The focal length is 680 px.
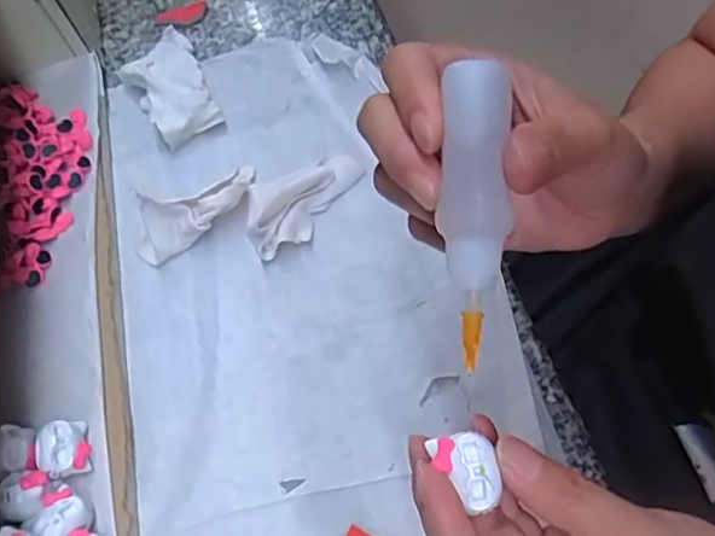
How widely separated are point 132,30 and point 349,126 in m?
0.205

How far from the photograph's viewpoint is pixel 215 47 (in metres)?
0.486

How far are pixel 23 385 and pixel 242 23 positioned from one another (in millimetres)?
293

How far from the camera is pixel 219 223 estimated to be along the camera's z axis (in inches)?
15.35

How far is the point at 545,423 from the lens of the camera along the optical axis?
321 millimetres

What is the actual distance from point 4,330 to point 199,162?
0.148 metres

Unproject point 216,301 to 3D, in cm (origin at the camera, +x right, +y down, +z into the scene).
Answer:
(-7.7, 1.8, 37.2)

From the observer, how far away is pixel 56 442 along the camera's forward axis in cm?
30.6

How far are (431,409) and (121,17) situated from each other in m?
0.388

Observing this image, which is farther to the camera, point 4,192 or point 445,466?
point 4,192

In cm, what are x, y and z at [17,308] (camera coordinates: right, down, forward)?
(-18.7, 2.2, 37.3)

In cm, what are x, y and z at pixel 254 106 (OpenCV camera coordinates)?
(-6.8, -10.5, 44.5)

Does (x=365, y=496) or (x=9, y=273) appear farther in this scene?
(x=9, y=273)

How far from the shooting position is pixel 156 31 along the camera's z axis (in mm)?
502

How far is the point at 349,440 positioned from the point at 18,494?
0.481 ft

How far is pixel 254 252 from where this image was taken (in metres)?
0.382

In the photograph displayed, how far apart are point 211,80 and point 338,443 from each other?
27.2 centimetres

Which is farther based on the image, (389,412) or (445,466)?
(389,412)

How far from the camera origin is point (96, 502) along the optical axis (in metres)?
0.308

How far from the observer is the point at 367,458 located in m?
0.316

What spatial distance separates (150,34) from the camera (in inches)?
19.83

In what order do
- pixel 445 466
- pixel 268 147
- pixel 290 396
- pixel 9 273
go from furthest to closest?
pixel 268 147 > pixel 9 273 > pixel 290 396 > pixel 445 466

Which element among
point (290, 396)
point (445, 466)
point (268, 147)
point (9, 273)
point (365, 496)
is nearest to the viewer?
point (445, 466)
